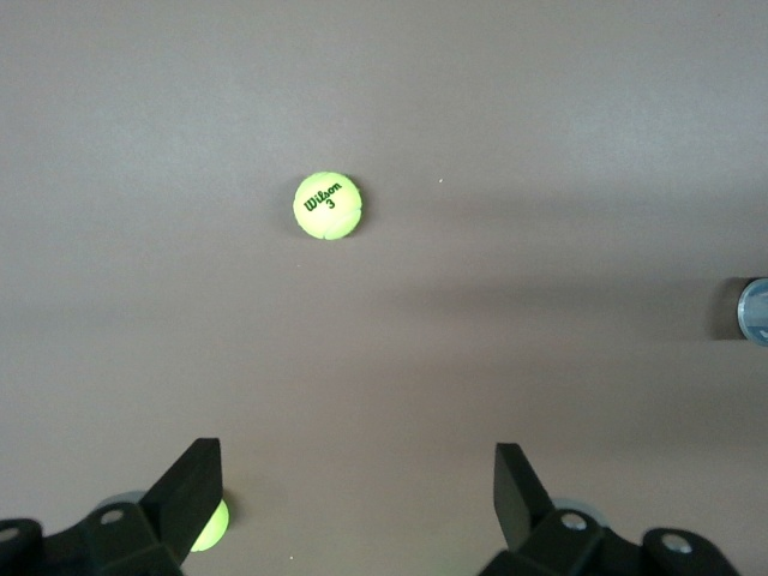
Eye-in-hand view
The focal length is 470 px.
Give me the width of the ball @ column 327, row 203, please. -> 2.6 inches.
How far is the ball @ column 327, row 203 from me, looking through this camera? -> 17.8 inches.
